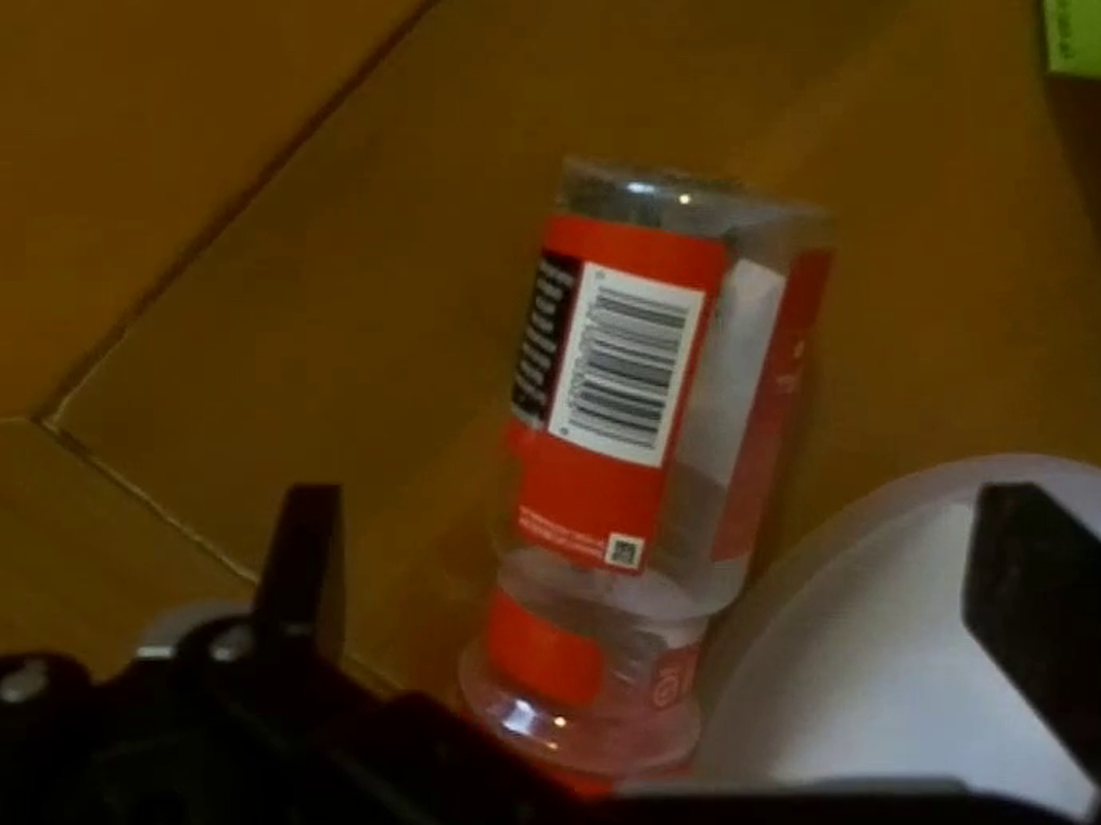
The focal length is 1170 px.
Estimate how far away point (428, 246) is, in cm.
24.1
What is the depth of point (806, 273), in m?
0.207
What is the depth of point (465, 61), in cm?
23.1
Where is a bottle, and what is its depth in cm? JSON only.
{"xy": [685, 264], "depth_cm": 19.7}
